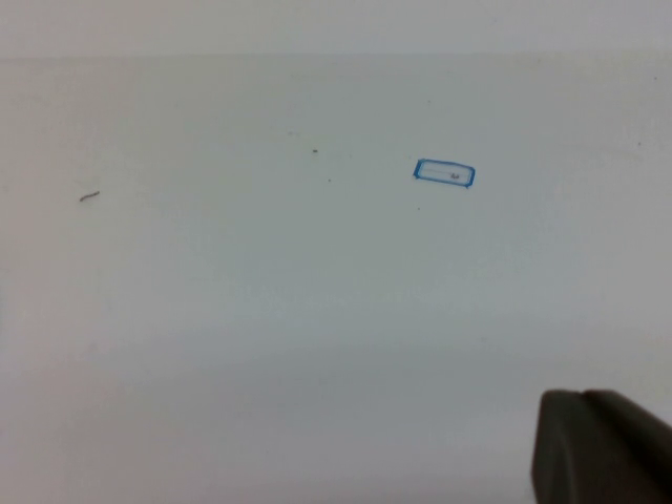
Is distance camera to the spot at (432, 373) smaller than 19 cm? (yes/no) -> no
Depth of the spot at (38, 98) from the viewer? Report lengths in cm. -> Somewhere near 43.7 cm.
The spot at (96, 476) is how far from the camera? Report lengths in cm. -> It's about 24.5 cm away.
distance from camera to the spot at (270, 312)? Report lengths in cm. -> I'd say 30.5 cm.
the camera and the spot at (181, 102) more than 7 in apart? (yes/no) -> yes
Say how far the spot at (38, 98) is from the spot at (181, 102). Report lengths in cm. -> approx 9.7 cm
